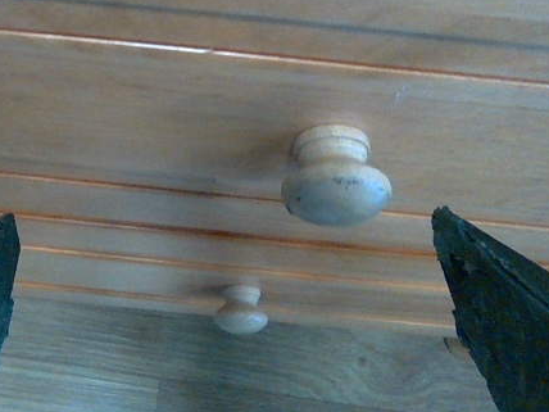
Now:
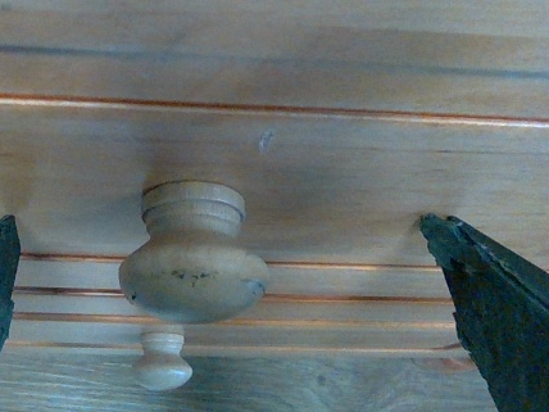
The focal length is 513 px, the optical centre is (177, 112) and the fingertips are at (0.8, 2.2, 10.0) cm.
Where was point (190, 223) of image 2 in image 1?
[337, 152]
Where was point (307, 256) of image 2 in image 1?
[397, 203]
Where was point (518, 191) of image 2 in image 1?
out of view
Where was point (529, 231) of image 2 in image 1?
out of view
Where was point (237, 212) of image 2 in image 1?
[366, 149]
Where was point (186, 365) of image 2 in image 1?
[262, 313]
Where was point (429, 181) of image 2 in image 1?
[508, 134]
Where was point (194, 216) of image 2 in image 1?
[340, 147]
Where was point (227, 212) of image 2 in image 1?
[361, 147]
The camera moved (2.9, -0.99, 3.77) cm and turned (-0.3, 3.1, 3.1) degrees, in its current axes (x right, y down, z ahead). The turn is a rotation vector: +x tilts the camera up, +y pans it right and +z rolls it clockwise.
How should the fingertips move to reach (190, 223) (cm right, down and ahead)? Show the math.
In image 1: (337, 152)
Lens distortion: small
Corrected for the turn = (337, 152) rotated by (0.3, -3.1, -3.1) degrees = (309, 141)
Parallax in x = 309 - 190 = 119 px
Pixels from centre = 309 - 177 = 132 px
Depth = (focal length · move right - pixels from centre · move ahead) / parallax = (513 · 2.9 - 132 · 3.77) / 119 = (1487.7 - 497.64) / 119 = 990.06 / 119 = 8.3 cm
Right of the camera = (x - centre x) · depth / focal length = (190 - 177) · 8.3 / 513 = 0.2 cm
Down from the camera = (y - centre y) · depth / focal length = (223 - 112) · 8.3 / 513 = 1.8 cm
Offset = (right, down, depth) - fingertips = (0.2, 1.8, 8.3) - (0.8, 2.2, 10.0) = (-0.6, -0.4, -1.7) cm
Between the fingers? maybe
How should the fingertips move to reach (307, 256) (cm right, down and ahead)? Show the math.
In image 1: (397, 203)
Lens distortion: small
Corrected for the turn = (397, 203) rotated by (0.3, -3.1, -3.1) degrees = (369, 187)
Parallax in y = 187 - 256 = -69 px
Pixels from centre = 187 - 112 = 75 px
Depth = (focal length · move down - pixels from centre · move ahead) / parallax = (513 · (-0.99) - 75 · 3.77) / (-69) = (-507.87 - 282.75) / (-69) = -790.62 / (-69) = 11.5 cm
Right of the camera = (x - centre x) · depth / focal length = (307 - 177) · 11.5 / 513 = 2.9 cm
Down from the camera = (y - centre y) · depth / focal length = (256 - 112) · 11.5 / 513 = 3.2 cm
Offset = (right, down, depth) - fingertips = (2.9, 3.2, 11.5) - (0.8, 2.2, 10.0) = (2.1, 1.0, 1.5) cm
Between the fingers? maybe
